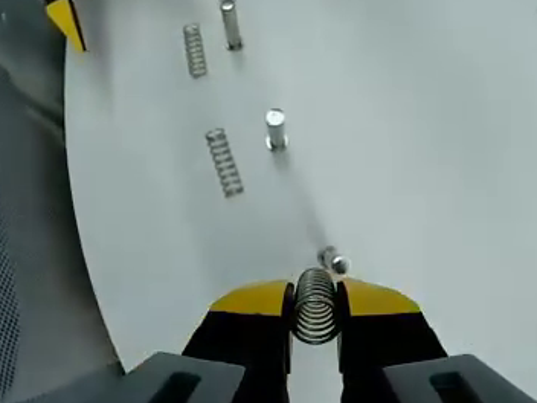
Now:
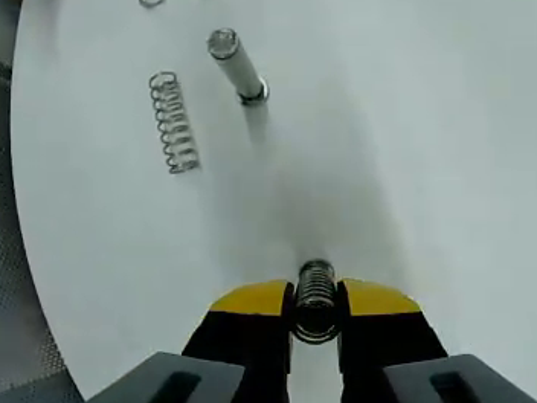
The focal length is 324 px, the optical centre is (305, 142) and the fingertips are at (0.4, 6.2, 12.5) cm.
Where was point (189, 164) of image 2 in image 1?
[237, 190]
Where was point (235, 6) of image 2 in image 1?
[261, 81]
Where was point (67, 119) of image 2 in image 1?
[132, 159]
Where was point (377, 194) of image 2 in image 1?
[370, 221]
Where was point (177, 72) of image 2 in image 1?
[224, 128]
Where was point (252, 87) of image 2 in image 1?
[280, 139]
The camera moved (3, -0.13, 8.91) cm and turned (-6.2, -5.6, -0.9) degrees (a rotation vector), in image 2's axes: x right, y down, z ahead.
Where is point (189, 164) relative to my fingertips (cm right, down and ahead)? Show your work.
In image 1: (237, 190)
Lens distortion: small
Corrected for the turn = (237, 190) rotated by (6.2, 5.6, 0.9) degrees = (270, 153)
Disparity in x = 270 − 189 = 81 px
Pixels from centre = 270 − 305 = -35 px
Depth = (focal length × move right − pixels from centre × move ahead) / disparity = (324 × 3 − (-35) × 8.91) / 81 = (972 − (-311.85)) / 81 = 1283.85 / 81 = 15.8 cm
Right of the camera ≈ -5.9 cm
Down from the camera ≈ 1.1 cm
Offset = (right, down, depth) − fingertips = (-5.9, 1.1, 15.8) − (0.4, 6.2, 12.5) = (-6.3, -5.1, 3.3) cm
Would the fingertips close on that exact spot? no
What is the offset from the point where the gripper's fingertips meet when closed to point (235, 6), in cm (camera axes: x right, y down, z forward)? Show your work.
In image 1: (261, 81)
Lens distortion: too large to triangulate
Depth ≈ 17.1 cm
Right of the camera ≈ -4.0 cm
Down from the camera ≈ -7.7 cm
Offset = (right, down, depth) − fingertips = (-4.0, -7.7, 17.1) − (0.4, 6.2, 12.5) = (-4.4, -13.9, 4.6) cm
Would the fingertips close on that exact spot? no
